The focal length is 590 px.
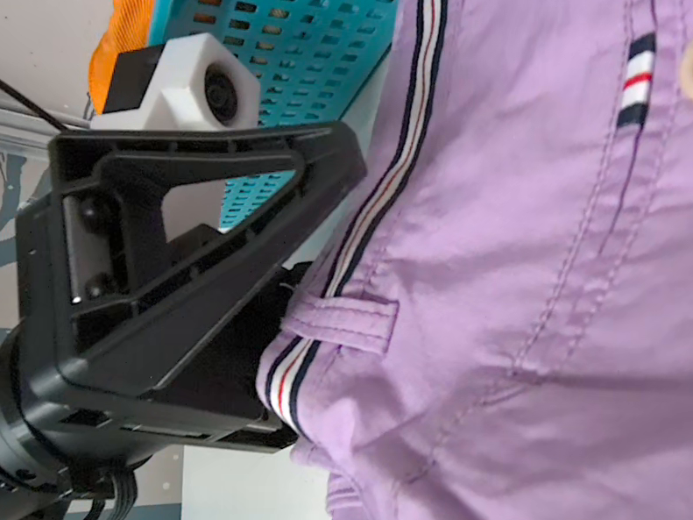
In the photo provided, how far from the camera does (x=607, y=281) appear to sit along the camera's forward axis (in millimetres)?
98

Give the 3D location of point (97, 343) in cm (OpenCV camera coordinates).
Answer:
(-6.3, 2.2, 17.2)

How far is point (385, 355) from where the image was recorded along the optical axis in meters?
0.15

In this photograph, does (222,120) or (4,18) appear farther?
(4,18)

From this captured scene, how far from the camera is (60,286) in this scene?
178mm

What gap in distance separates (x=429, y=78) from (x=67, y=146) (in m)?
0.12

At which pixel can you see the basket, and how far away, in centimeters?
(286, 20), 28.7 centimeters

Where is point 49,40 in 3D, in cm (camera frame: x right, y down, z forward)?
(-33.0, -23.1, 81.3)

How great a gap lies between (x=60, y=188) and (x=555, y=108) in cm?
13.4

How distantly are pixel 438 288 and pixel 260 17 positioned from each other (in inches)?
7.02

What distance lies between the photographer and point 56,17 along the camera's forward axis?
785mm

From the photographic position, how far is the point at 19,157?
90.1 centimetres

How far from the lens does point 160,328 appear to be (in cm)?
17.1

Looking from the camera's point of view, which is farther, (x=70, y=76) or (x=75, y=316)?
(x=70, y=76)

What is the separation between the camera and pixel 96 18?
2.589ft

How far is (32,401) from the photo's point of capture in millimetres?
186

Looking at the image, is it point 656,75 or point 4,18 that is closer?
point 656,75

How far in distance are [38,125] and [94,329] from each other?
2.645ft
